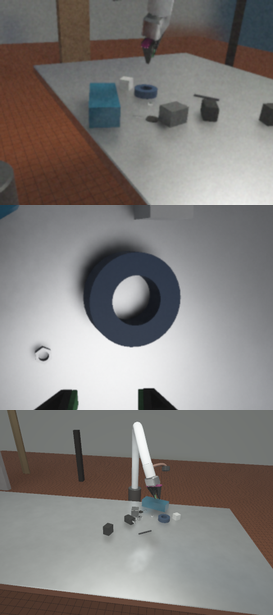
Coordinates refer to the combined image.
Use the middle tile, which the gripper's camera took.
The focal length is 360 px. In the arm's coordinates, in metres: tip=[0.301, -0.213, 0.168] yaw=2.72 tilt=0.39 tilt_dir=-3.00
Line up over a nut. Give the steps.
Nut: at (47, 358)
Going straight down, the gripper lands at: (65, 330)
Error right in the picture ~ -0.012 m
Error up in the picture ~ -0.017 m
Picture right, in the arm's axes = (cos(yaw), sin(yaw)) = (cos(2.72), sin(2.72)) = (-0.912, 0.409)
Picture up, in the arm's axes = (-sin(yaw), cos(yaw)) = (-0.409, -0.912)
Move = error right * picture right + error up * picture up = -0.012 * (-0.912, 0.409) + (-0.017) * (-0.409, -0.912) = (0.018, 0.011) m
Target = tip + move = (0.301, -0.213) + (0.018, 0.011) = (0.319, -0.202) m
Distance to move = sqrt(0.018**2 + 0.011**2) = 0.021 m
Lined up before the move (within 0.02 m)? 0.021 >= 0.02, so no
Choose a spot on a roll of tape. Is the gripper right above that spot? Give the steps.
Roll of tape: at (155, 309)
Going straight down, the gripper lands at: (65, 330)
Error right in the picture ~ 0.057 m
Error up in the picture ~ 0.012 m
Picture right, in the arm's axes = (cos(yaw), sin(yaw)) = (cos(2.72), sin(2.72)) = (-0.912, 0.409)
Picture up, in the arm's axes = (-sin(yaw), cos(yaw)) = (-0.409, -0.912)
Move = error right * picture right + error up * picture up = 0.057 * (-0.912, 0.409) + 0.012 * (-0.409, -0.912) = (-0.057, 0.012) m
Target = tip + move = (0.301, -0.213) + (-0.057, 0.012) = (0.244, -0.201) m
Distance to move = sqrt((-0.057)**2 + 0.012**2) = 0.058 m
Lined up (within 0.02 m)? 0.058 >= 0.02, so no
